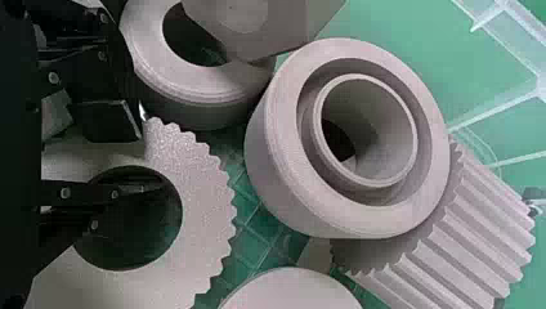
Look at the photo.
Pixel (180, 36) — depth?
I'd say 20 cm.
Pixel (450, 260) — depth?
I'd say 13 cm.
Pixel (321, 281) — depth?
I'd say 17 cm.
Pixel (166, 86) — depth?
I'd say 16 cm.
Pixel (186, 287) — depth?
I'd say 14 cm.
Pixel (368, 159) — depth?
I'd say 17 cm.
